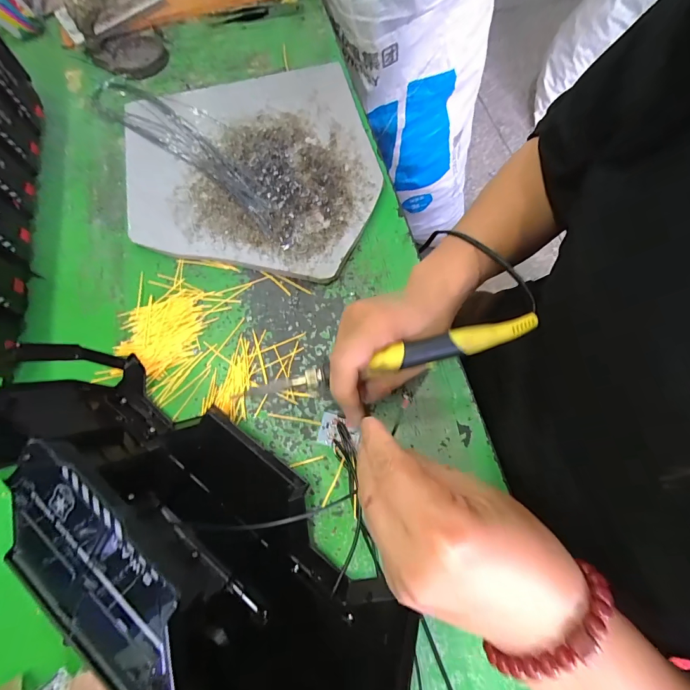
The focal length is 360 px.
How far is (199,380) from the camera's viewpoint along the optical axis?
0.309 m

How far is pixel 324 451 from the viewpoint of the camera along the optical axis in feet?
0.926

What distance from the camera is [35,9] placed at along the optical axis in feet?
1.661

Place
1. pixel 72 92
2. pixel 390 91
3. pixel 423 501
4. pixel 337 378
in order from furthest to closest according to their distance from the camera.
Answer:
1. pixel 390 91
2. pixel 72 92
3. pixel 337 378
4. pixel 423 501

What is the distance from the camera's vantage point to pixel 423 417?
291mm

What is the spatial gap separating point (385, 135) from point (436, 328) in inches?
22.01

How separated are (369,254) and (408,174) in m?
0.543

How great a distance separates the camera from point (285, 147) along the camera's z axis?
0.385 meters

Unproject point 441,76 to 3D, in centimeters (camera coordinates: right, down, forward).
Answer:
(15.9, -44.3, 59.6)

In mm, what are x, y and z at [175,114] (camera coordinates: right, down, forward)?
(-191, -260, 408)

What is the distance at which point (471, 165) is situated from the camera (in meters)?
1.282

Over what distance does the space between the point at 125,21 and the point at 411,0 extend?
38.4cm

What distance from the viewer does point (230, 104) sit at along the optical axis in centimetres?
40.8

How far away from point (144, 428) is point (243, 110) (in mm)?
354

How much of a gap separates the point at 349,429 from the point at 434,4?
0.578 m

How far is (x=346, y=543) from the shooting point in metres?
0.258

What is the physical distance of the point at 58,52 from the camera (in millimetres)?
492

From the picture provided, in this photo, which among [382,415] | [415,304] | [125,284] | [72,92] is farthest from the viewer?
[72,92]

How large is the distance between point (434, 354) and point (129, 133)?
16.40 inches

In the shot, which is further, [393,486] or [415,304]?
[415,304]

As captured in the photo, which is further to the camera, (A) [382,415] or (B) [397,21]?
(B) [397,21]

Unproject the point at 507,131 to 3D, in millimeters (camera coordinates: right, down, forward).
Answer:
(600, -790, 1339)
